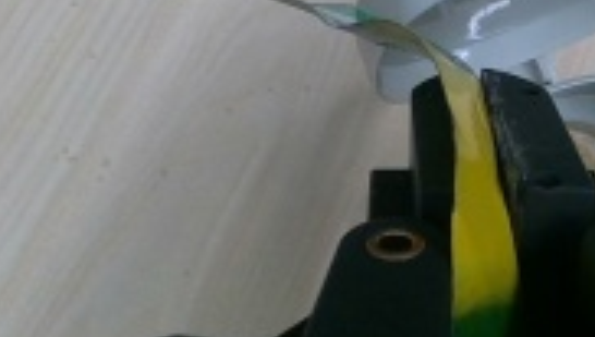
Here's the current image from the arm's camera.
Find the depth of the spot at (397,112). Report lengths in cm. 27.7cm
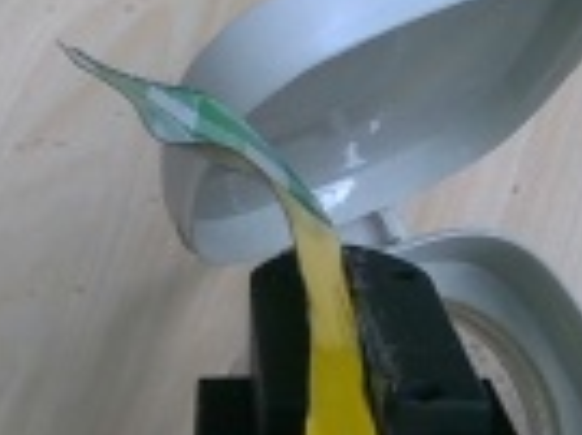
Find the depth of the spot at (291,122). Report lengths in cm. 15.1cm
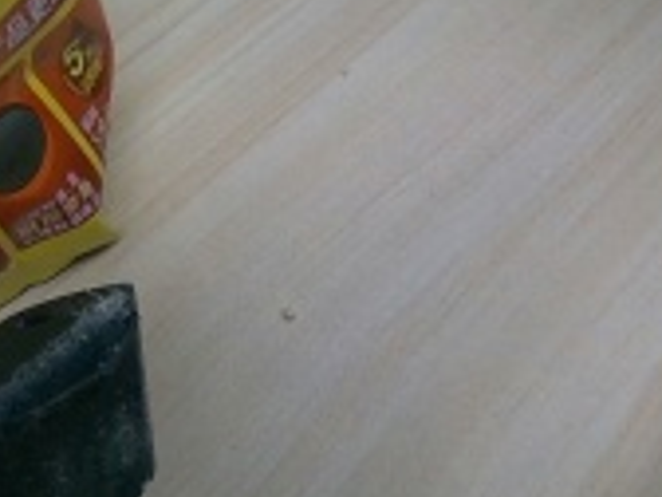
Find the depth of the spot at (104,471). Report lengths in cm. 8.1cm
